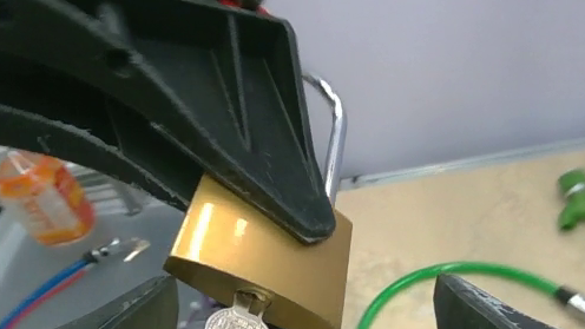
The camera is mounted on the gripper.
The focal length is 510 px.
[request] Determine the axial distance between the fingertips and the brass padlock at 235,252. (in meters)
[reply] I'd say 0.008 meters.
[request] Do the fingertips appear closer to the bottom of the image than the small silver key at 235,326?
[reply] No.
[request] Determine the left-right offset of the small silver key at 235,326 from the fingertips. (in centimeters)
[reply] Around 2.0 centimeters left.
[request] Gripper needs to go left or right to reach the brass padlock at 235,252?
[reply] Left, no doubt.
